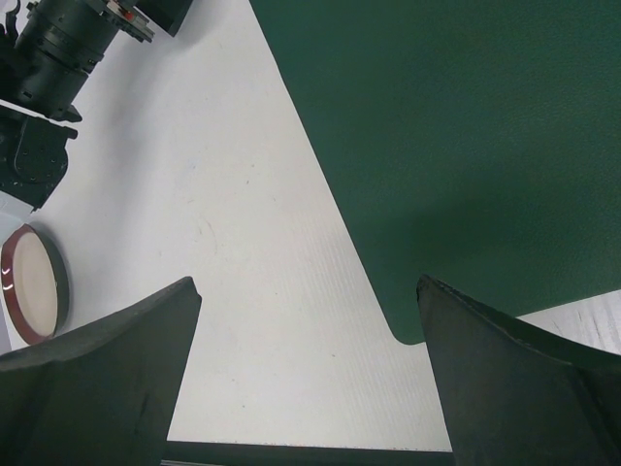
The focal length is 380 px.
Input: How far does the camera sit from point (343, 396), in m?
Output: 0.330
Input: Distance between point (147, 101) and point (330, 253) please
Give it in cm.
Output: 29.0
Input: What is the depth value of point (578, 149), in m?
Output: 0.225
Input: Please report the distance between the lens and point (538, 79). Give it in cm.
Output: 23.2
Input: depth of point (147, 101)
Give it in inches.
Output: 17.1
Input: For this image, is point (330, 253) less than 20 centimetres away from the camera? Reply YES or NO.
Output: NO
